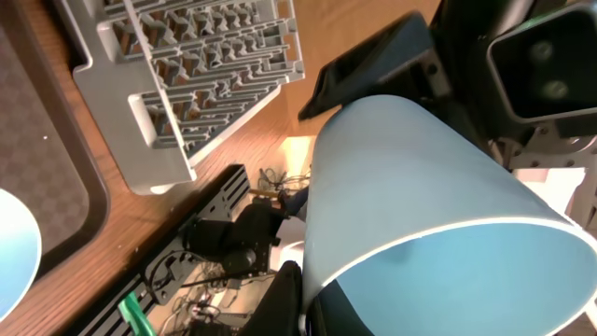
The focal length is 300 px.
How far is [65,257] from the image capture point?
0.30 metres

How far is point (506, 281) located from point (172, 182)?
34.7 cm

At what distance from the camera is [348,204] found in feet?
0.25

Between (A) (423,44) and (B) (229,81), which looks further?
(B) (229,81)

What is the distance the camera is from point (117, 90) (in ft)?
1.03

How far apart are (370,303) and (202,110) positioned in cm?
44.6

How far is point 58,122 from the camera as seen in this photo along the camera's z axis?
0.30m

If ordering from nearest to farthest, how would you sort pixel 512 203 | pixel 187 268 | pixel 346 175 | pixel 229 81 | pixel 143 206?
pixel 512 203 → pixel 346 175 → pixel 143 206 → pixel 187 268 → pixel 229 81

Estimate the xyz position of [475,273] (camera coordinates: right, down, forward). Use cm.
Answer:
(6.0, 3.6, 10.4)

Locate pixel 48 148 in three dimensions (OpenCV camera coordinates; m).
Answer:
(-0.248, -0.019, 0.294)

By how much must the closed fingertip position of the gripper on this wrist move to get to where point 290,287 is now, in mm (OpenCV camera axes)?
(-1, -4, -21)

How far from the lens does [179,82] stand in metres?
0.46

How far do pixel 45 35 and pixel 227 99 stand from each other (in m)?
0.27

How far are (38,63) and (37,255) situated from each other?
0.18 metres

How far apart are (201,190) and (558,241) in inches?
19.88

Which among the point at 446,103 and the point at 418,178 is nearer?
the point at 418,178

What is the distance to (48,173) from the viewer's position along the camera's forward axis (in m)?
0.29

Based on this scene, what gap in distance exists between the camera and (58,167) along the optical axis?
30.3 cm

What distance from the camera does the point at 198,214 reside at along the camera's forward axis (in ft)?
1.56

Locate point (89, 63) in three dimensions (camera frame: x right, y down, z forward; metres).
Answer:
(-0.216, -0.107, 0.305)

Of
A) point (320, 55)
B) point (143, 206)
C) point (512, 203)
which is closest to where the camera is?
point (512, 203)

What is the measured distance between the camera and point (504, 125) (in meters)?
0.15

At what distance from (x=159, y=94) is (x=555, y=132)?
337 millimetres

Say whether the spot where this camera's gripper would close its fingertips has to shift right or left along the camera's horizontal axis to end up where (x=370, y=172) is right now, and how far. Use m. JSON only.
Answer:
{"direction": "right", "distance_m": 0.020}

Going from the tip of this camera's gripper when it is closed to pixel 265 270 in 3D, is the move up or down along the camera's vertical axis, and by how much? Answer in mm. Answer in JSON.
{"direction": "down", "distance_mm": 103}

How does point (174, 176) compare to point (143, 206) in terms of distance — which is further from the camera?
point (143, 206)

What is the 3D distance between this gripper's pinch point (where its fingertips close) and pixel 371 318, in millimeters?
38
